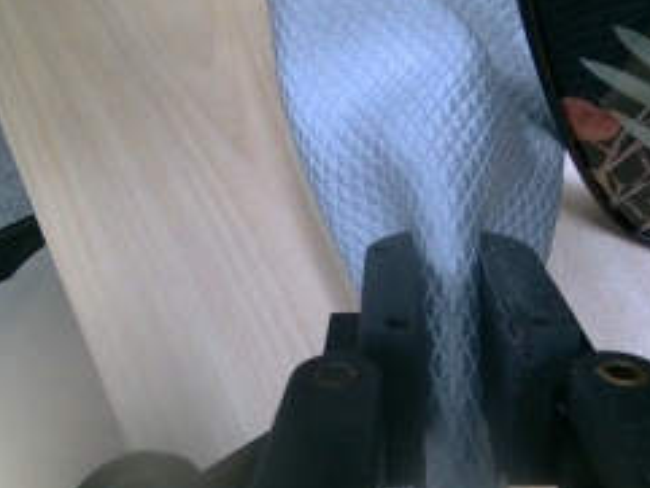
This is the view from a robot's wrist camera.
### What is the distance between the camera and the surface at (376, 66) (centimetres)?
Its depth is about 10.0 cm.

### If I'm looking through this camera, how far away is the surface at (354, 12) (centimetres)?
Close to 10.3 cm.

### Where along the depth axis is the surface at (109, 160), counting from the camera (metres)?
Estimated at 0.193 m.

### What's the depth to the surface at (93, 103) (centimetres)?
19.7 cm, roughly.

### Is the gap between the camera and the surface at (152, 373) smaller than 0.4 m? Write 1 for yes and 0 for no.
1

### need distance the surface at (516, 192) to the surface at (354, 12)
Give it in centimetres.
Straight line: 4.2 cm.

